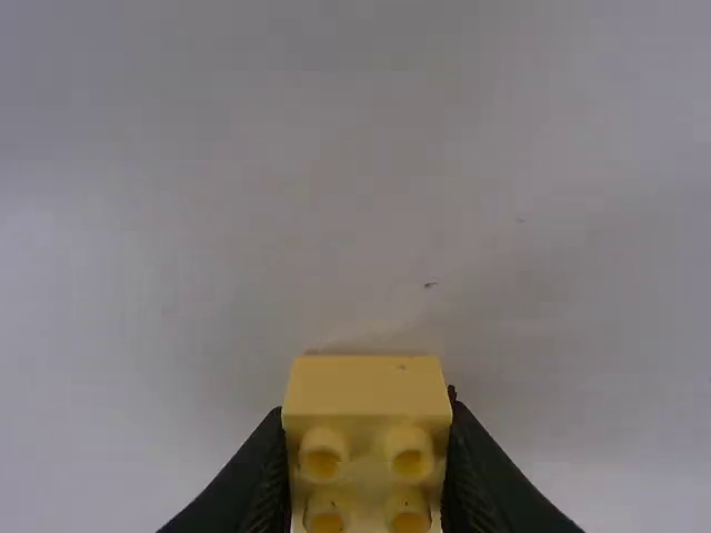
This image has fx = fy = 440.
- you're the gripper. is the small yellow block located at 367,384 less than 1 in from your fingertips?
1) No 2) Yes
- 2
